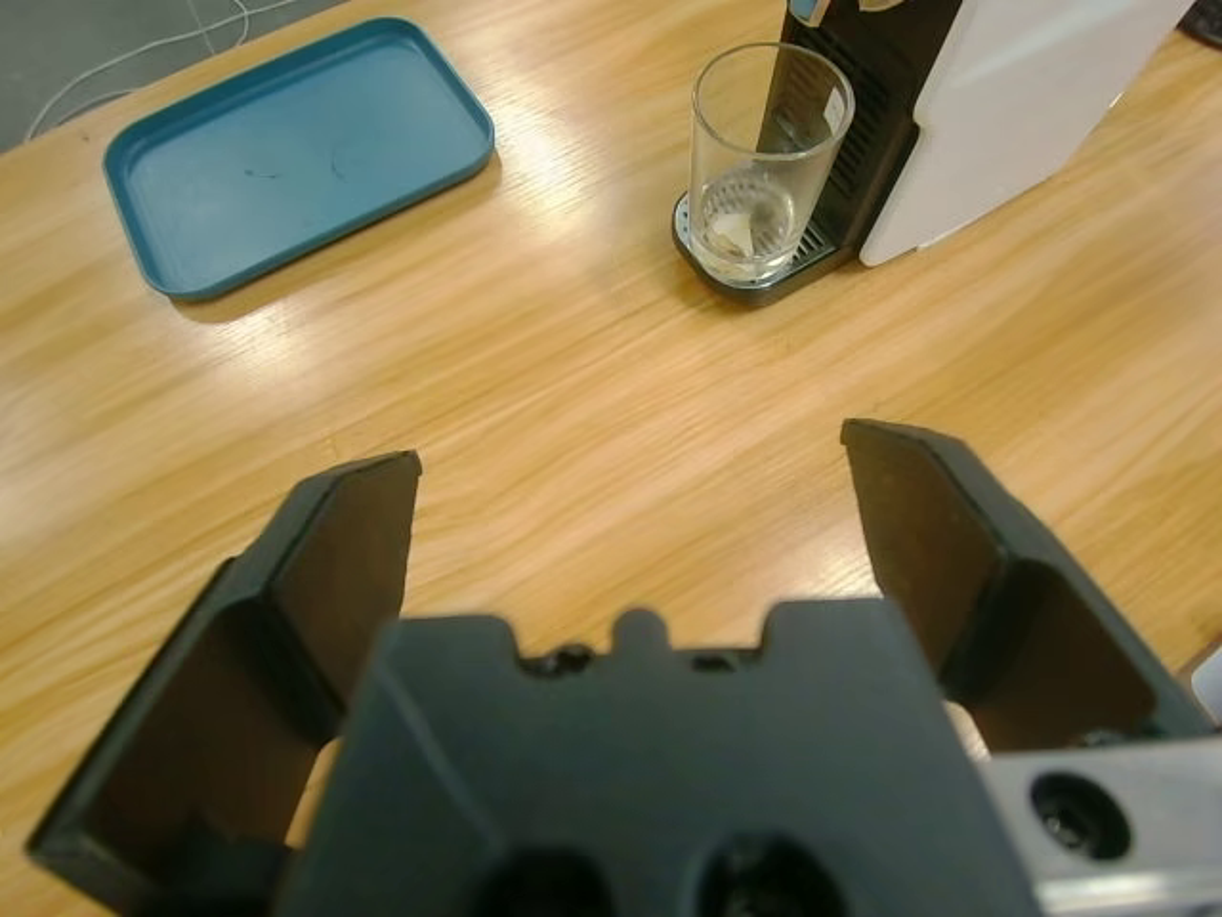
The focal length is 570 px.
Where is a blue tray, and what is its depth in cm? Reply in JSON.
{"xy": [256, 170], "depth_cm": 37.7}
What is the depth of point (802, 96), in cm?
27.9
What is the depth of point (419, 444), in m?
0.319
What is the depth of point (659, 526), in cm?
30.4
